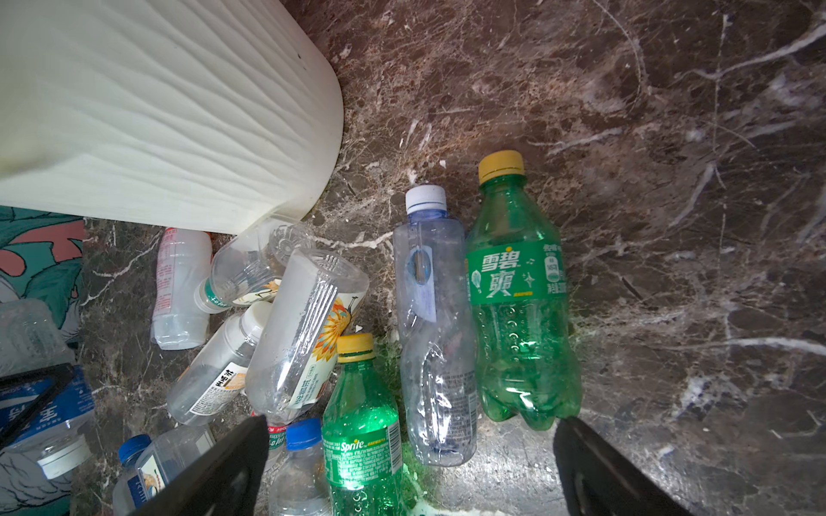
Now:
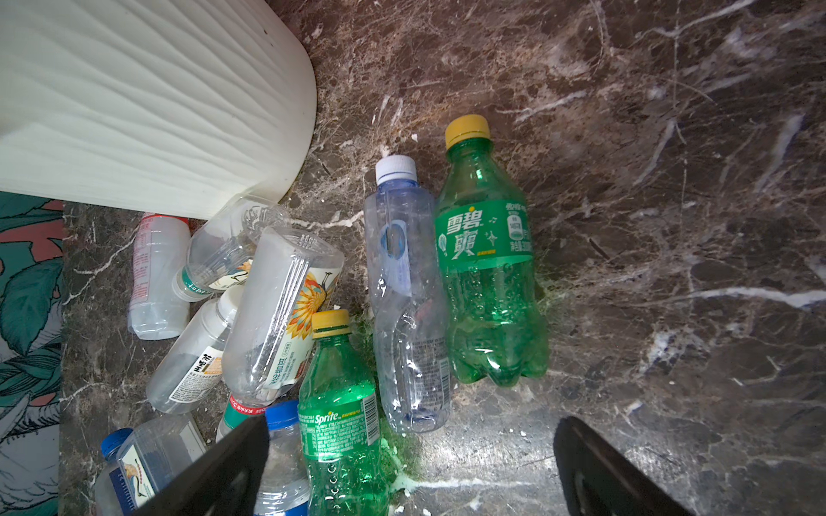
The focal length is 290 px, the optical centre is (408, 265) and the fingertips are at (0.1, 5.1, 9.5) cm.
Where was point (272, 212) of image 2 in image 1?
[298, 232]
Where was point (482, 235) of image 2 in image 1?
[519, 276]
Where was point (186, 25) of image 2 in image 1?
[228, 55]
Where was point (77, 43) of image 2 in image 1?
[125, 75]
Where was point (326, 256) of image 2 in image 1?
[354, 281]
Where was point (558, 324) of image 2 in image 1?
[587, 361]
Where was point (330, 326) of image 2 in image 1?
[355, 351]
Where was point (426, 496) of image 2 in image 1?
out of view
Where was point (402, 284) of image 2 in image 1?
[427, 310]
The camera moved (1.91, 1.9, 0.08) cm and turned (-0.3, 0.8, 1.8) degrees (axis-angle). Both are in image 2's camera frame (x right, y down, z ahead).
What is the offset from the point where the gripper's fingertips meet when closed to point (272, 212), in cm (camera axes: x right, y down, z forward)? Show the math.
Same point in image 1: (298, 232)
Lens distortion: small, but non-square pixels can throw off triangulation
Depth by eye ≈ 28.9 cm
Right of the camera ≈ -13.6 cm
Down from the camera ≈ -4.9 cm
From the fingertips = (right, down, depth) - fingertips = (-13.6, -4.9, 28.9) - (0.1, 5.1, 9.5) = (-13.7, -10.0, 19.4) cm
Between the fingers? no
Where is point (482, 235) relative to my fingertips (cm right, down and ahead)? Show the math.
Same point in image 1: (519, 276)
Lens distortion: small, but non-square pixels can throw off triangulation
Depth by eye ≈ 16.6 cm
Right of the camera = (x - centre x) · depth / focal length = (482 - 408) · 16.6 / 290 = 4.2 cm
Down from the camera = (y - centre y) · depth / focal length = (235 - 265) · 16.6 / 290 = -1.7 cm
From the fingertips = (right, down, depth) - fingertips = (4.2, -1.7, 16.6) - (0.1, 5.1, 9.5) = (4.1, -6.8, 7.1) cm
Between the fingers? no
